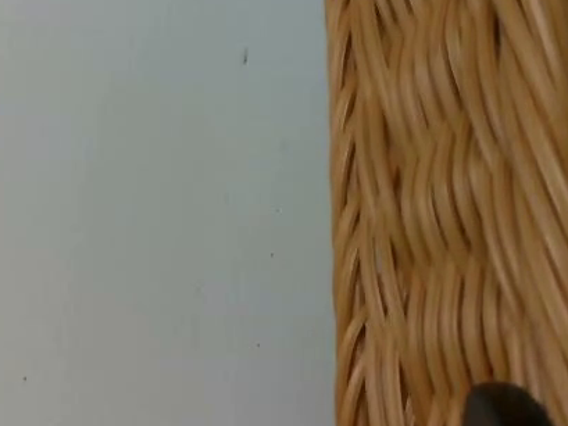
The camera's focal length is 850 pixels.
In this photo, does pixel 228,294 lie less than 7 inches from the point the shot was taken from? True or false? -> False.
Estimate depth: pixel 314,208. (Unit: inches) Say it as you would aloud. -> Fourteen inches.
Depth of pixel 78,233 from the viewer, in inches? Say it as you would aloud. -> Eleven inches.
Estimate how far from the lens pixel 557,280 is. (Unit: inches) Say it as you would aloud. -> Five inches.
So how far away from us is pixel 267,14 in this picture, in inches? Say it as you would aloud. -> Fourteen inches.
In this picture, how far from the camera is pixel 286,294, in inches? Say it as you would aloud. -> Thirteen inches.
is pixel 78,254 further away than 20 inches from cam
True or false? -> False.
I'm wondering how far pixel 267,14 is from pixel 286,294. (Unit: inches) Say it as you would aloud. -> Five inches.
